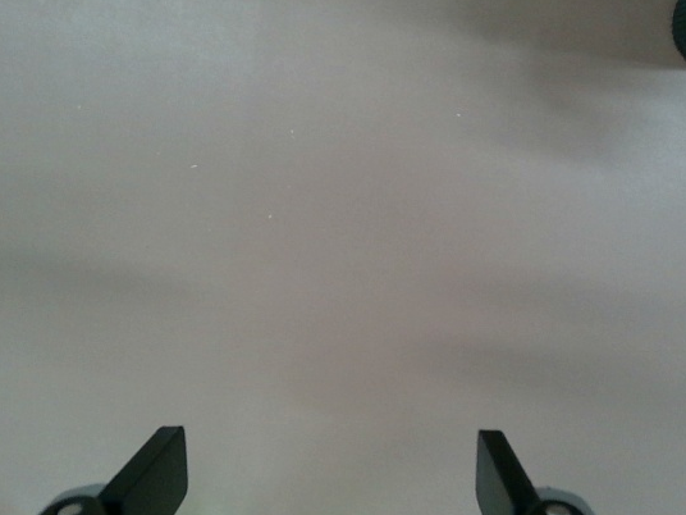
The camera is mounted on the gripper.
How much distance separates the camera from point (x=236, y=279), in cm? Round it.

Roughly 57 cm.

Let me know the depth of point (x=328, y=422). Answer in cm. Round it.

Roughly 61 cm.

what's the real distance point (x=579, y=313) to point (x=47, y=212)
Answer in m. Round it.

I'd say 0.61 m.

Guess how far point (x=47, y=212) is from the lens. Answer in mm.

The depth is 562 mm.

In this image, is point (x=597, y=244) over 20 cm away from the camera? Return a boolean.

true

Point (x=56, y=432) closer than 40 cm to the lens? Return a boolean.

false

